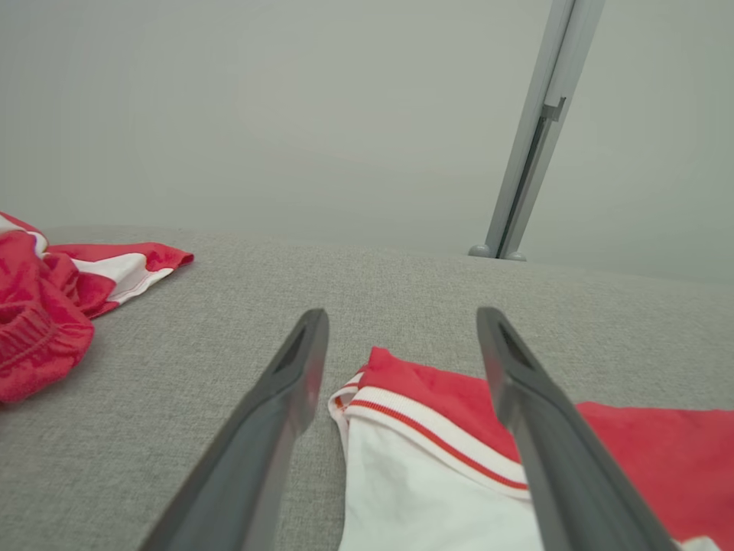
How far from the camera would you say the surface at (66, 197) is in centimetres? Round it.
71

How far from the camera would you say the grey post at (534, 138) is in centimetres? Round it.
60

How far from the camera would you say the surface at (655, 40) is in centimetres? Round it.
49

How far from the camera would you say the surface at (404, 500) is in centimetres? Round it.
14

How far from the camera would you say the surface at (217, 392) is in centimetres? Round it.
20

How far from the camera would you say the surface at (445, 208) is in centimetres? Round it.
67

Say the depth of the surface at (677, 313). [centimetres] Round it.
30

